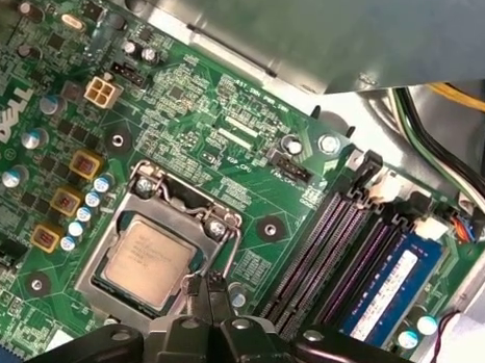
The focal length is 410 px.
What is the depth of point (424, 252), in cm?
14.7
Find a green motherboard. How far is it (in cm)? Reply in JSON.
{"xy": [86, 96], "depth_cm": 16.2}
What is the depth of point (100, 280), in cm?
17.5
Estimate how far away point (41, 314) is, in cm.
18.2
